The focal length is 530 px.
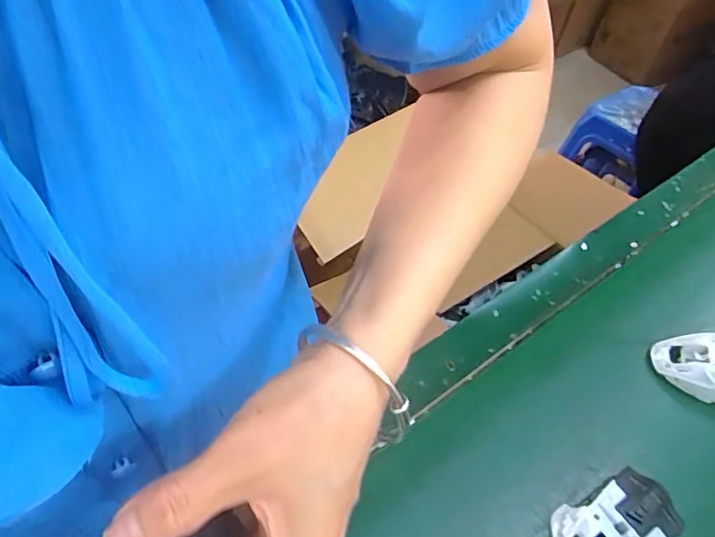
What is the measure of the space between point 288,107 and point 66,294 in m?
0.082

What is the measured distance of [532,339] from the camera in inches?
21.44

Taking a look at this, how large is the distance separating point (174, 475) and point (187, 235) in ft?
0.288

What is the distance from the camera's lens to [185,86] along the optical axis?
5.19 inches

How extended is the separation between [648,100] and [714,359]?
1083mm

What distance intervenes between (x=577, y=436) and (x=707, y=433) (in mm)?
132

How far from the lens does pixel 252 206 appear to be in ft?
0.509

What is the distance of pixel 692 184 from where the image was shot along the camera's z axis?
0.733 m

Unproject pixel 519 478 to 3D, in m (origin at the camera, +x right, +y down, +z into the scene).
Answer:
(0.132, 0.173, 0.448)

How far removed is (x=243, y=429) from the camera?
0.612 ft

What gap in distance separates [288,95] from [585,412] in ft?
1.469

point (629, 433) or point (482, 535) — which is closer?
point (482, 535)

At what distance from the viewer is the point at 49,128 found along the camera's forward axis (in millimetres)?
123

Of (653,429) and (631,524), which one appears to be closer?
(631,524)

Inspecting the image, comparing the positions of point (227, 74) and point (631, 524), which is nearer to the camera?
point (227, 74)

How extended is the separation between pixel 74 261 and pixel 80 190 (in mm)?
20

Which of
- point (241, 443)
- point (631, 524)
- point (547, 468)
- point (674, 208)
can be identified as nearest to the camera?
point (241, 443)

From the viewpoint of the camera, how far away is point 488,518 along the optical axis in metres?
0.425

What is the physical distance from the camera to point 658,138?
52.58 inches

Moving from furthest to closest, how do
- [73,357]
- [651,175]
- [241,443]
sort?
[651,175] → [241,443] → [73,357]

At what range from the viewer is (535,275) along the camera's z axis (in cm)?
59.7

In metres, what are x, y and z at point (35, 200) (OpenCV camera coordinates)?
(-0.081, -0.017, 0.126)

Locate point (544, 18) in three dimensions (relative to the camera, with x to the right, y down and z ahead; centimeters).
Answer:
(9.8, -13.4, 28.7)
